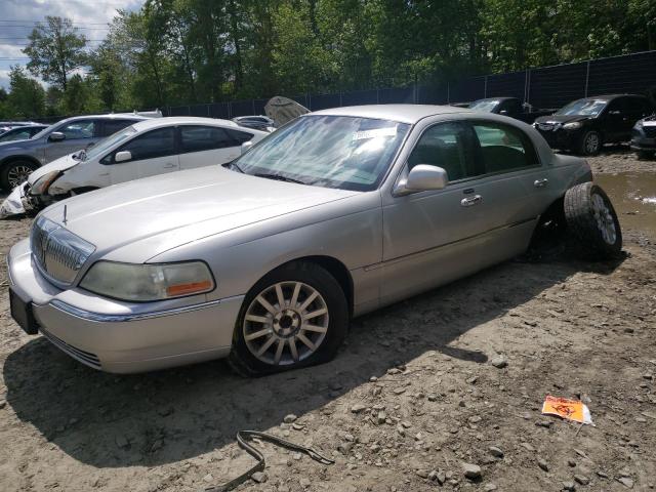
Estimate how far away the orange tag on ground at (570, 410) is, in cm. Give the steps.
Endpoints: (543, 403), (591, 414)
True size: about 26.0 cm
Size in the image = sqrt((591 - 543)^2 + (414 - 403)^2) = 49 px
Focal length: about 550 px
Distance = focal length * true size / size in the image = 550 * 26.0 / 49 = 291.8 cm
